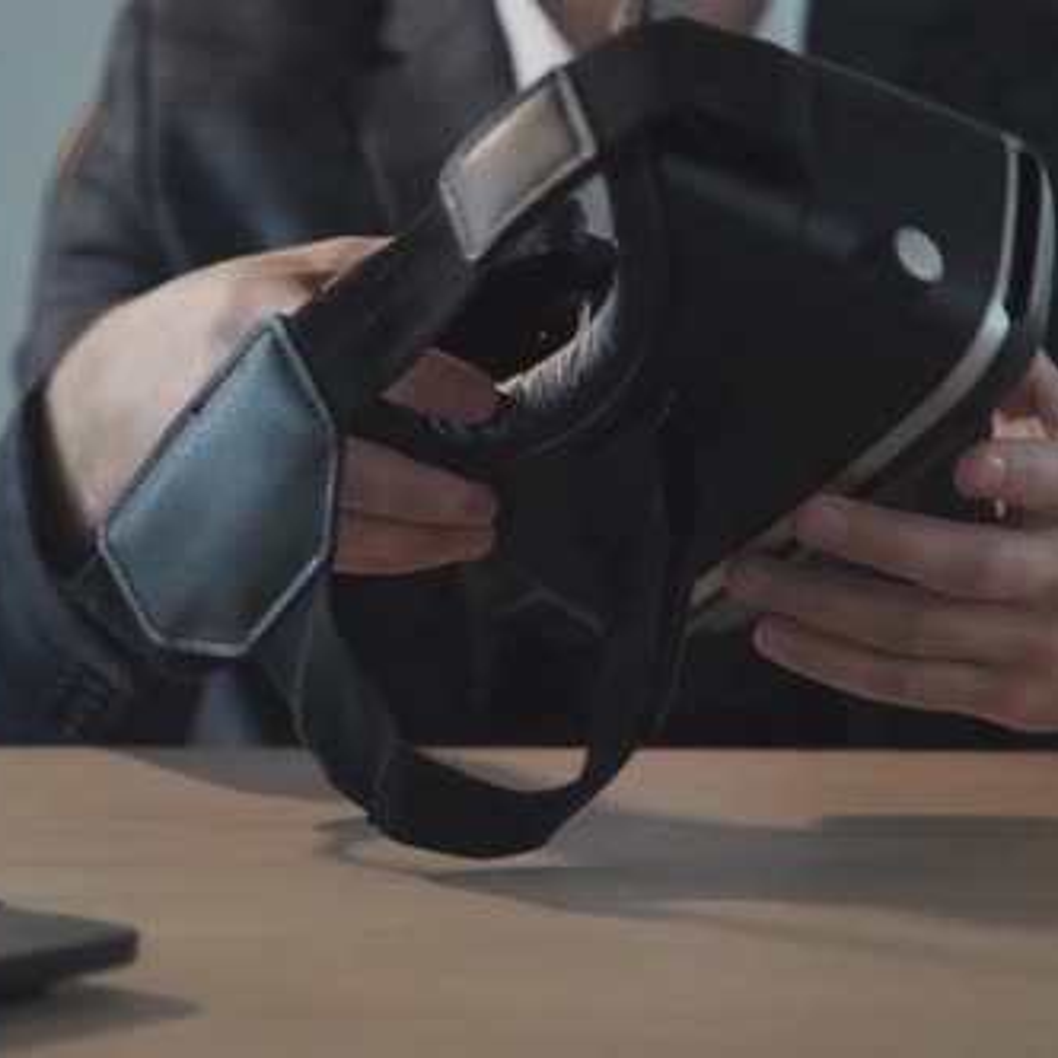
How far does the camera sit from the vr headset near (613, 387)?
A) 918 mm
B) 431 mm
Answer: A
